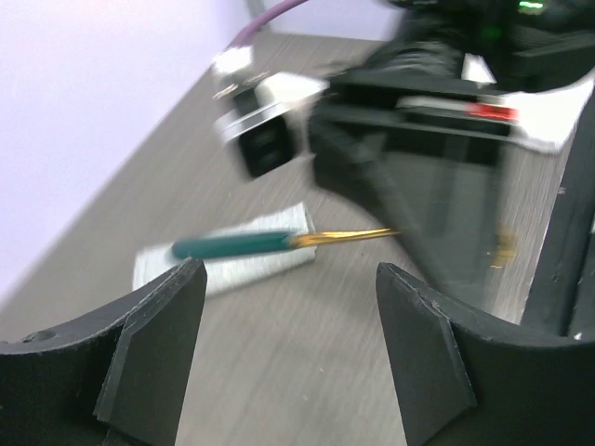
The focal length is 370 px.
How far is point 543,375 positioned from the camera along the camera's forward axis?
0.05 m

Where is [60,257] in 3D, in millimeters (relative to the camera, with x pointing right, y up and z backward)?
(-393, -54, -597)

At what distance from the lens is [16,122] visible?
534mm

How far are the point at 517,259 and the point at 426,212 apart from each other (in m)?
0.34

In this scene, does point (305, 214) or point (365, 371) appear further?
point (305, 214)

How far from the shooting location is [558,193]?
46.3cm

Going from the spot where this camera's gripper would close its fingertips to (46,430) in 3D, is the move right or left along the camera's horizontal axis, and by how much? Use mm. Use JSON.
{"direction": "left", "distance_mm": 38}

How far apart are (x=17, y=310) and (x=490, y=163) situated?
67.4 cm

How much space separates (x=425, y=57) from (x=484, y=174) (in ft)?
0.25

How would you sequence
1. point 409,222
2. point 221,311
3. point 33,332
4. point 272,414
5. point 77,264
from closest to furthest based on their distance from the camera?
point 409,222 → point 272,414 → point 221,311 → point 33,332 → point 77,264

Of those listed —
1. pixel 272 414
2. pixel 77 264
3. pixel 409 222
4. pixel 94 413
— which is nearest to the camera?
pixel 94 413

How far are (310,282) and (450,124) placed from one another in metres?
0.34

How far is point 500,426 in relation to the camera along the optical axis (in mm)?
65

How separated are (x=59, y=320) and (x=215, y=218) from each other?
0.27 metres

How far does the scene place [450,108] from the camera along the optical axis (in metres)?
0.17

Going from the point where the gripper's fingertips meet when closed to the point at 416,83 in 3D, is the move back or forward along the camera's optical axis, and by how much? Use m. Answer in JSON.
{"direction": "forward", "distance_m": 0.025}

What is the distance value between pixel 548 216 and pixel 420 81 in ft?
1.24

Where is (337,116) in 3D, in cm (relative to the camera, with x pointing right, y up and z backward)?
(1.9, 5.3, -18.0)

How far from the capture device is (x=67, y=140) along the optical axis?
1.991 ft

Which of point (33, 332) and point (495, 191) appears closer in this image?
point (495, 191)

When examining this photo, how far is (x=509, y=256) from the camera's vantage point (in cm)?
43.4

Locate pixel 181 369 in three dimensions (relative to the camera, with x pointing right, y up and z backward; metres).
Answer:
(-0.038, -0.047, -0.118)

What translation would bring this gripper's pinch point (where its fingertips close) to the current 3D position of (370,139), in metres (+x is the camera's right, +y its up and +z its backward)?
(0.038, 0.060, -0.028)

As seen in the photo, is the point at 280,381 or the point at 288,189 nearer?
the point at 280,381

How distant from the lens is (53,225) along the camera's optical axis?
0.64m

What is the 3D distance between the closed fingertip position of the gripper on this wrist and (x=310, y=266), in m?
0.34

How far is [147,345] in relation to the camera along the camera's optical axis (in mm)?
90
